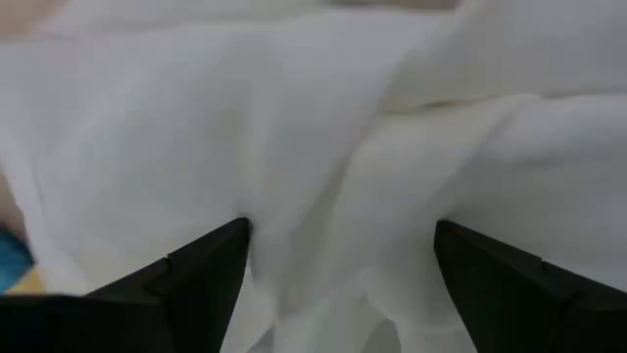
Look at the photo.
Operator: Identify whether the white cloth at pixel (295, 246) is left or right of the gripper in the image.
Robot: Left.
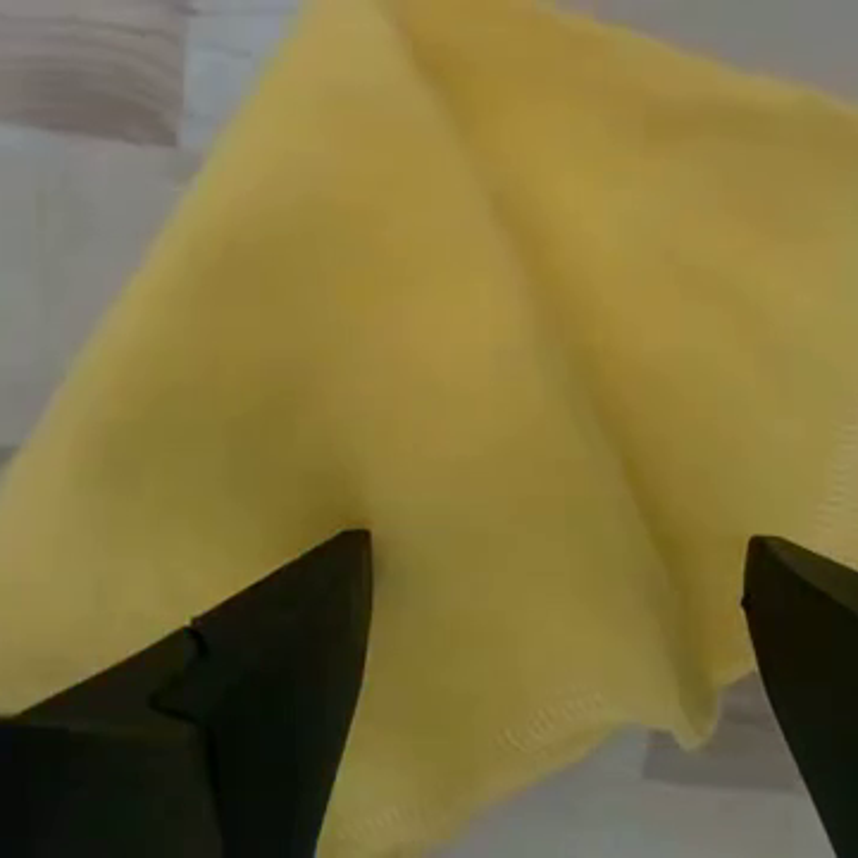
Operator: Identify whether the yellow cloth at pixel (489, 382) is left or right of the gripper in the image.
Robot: Left.
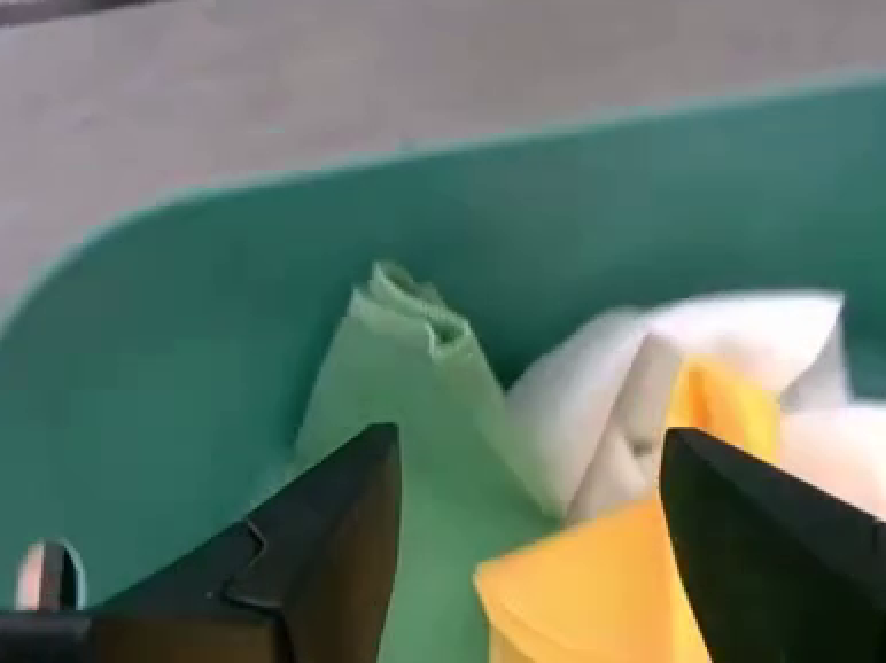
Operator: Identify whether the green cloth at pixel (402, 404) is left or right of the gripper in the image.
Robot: Left.
